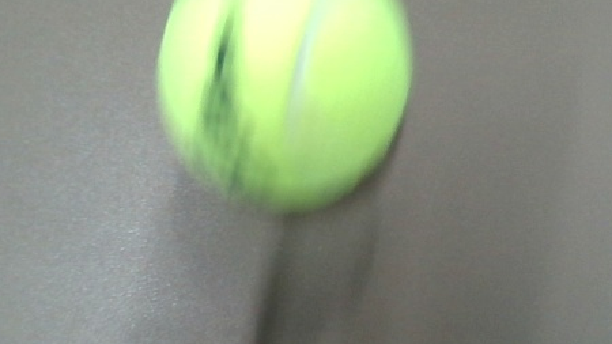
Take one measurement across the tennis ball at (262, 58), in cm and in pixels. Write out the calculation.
Real span ~ 7.3 cm
Edge pixels: (164, 29), (405, 101)
Apparent span = sqrt((405 - 164)**2 + (101 - 29)**2) = 252 px
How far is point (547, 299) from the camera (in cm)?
16.7
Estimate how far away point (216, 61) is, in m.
0.136
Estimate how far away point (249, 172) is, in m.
0.141
